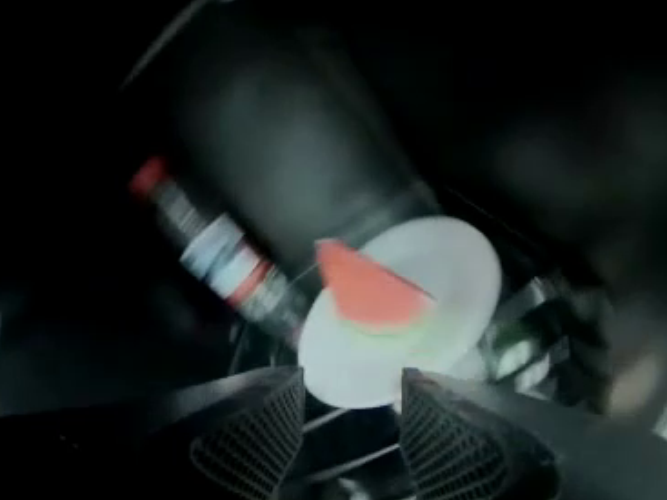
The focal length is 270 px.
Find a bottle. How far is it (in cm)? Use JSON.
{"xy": [219, 257], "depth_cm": 28.3}
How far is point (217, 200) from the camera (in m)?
0.307
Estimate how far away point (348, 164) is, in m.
0.315
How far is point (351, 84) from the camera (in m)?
0.280
